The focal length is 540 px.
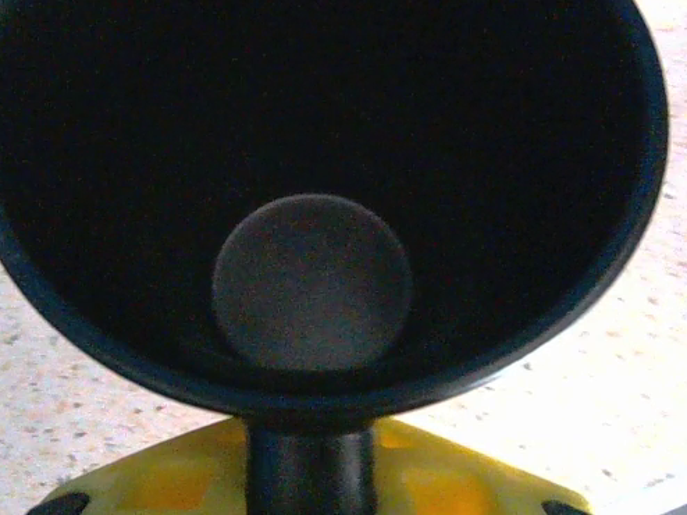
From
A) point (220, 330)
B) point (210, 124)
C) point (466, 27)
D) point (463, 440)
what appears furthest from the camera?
point (463, 440)

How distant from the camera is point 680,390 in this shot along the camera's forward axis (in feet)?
0.772

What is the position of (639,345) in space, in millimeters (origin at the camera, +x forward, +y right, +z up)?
(234, 123, -37)

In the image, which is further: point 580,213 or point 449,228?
point 449,228

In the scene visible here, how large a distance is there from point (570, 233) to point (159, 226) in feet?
0.268

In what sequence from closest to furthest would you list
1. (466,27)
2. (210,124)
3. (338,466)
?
1. (338,466)
2. (466,27)
3. (210,124)

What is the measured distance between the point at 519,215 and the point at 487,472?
0.048 meters

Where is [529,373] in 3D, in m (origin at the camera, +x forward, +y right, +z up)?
(0.227, 0.075, -0.047)

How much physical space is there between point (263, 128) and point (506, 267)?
67 mm

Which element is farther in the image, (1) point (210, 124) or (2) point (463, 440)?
(2) point (463, 440)

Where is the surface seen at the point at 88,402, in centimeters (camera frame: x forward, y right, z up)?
(20.0, -9.7, -5.5)

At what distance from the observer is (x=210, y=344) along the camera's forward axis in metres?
0.133

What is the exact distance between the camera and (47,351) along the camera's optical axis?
0.655 feet

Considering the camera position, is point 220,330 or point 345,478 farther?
point 220,330

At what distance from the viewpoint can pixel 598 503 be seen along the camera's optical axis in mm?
227

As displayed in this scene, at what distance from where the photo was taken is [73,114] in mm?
83

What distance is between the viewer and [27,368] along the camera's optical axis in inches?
7.79

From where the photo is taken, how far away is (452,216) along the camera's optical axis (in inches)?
5.09

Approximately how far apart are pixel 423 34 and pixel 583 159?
41 millimetres

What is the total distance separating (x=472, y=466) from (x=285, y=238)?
0.323 ft

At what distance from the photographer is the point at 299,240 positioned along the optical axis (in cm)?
15.9

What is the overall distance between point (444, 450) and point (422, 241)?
0.076 metres

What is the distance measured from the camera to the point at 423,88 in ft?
0.376
